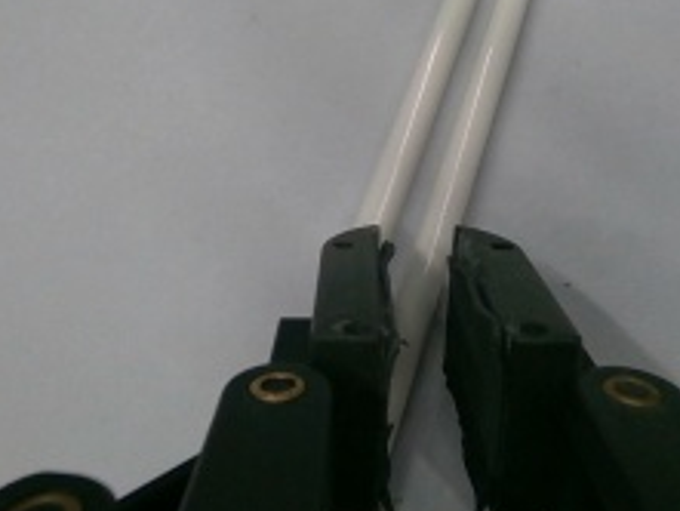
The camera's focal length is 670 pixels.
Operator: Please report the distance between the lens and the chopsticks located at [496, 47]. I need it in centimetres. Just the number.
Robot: 12.4
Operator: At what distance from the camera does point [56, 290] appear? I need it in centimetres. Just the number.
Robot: 12.2
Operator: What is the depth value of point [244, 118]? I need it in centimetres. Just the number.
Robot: 12.7
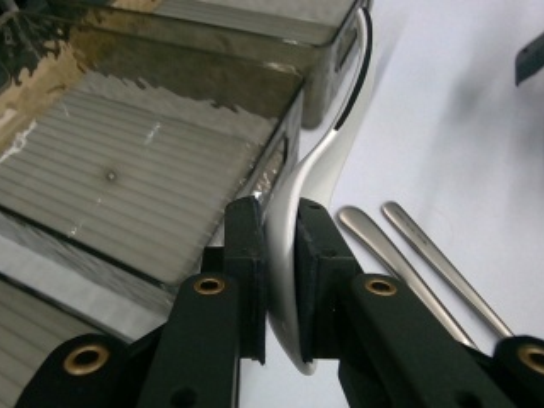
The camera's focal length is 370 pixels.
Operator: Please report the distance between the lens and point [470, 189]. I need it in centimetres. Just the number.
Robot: 26.9
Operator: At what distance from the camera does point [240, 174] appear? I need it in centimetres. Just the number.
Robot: 28.0
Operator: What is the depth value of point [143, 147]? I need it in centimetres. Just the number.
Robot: 29.8
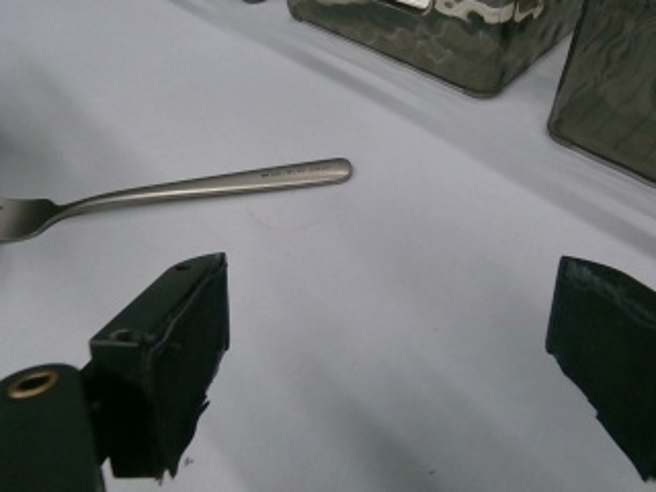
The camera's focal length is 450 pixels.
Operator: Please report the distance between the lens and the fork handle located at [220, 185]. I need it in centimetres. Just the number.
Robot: 19.3
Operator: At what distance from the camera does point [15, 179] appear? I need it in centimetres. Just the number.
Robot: 22.2
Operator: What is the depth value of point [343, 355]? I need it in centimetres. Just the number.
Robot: 14.2
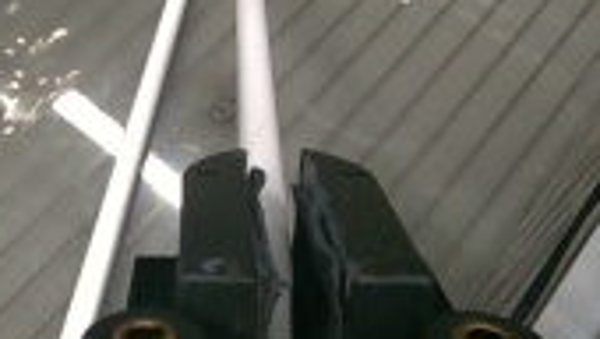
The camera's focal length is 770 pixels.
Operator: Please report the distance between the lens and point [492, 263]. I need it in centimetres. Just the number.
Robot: 19.4
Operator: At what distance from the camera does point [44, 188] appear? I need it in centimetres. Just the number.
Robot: 18.9
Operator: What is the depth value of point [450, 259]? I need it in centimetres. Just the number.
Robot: 19.4
